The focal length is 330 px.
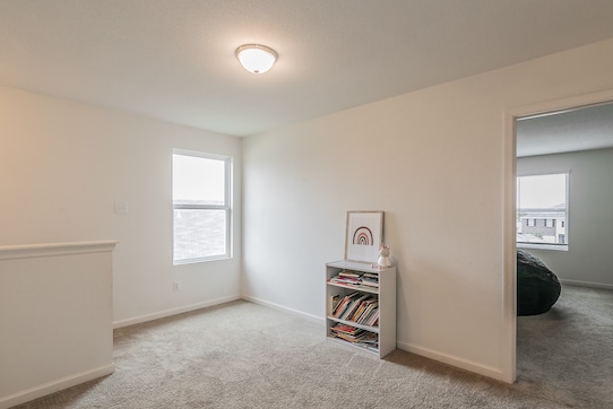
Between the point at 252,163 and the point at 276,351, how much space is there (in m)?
2.61

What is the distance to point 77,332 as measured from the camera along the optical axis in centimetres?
244

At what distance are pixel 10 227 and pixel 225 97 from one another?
2249 mm

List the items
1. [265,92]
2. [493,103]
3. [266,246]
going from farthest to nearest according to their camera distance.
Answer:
[266,246], [265,92], [493,103]

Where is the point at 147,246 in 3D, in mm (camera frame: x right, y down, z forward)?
(-1855, 502, 3891)

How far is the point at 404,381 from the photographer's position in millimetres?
2447

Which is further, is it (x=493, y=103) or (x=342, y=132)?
(x=342, y=132)

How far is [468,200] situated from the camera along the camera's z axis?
2679mm

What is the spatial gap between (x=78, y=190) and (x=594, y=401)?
4.63 m

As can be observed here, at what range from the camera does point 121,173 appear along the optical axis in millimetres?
3689

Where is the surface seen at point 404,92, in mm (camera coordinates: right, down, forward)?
(897, -1024, 3052)

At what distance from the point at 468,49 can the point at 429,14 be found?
21.9 inches

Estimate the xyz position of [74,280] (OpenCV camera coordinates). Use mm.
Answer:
(-1707, 565, 2447)

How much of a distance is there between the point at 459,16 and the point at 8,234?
12.9 ft

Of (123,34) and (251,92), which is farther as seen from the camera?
(251,92)

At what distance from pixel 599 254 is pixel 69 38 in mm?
7415

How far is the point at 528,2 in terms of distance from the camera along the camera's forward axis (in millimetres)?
1762

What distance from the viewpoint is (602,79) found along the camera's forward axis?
2126mm

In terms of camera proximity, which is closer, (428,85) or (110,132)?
(428,85)

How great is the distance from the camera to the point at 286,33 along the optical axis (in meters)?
2.09

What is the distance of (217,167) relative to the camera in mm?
4686

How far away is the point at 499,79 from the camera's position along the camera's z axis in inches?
100

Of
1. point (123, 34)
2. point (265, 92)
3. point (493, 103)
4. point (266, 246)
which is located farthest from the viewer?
point (266, 246)
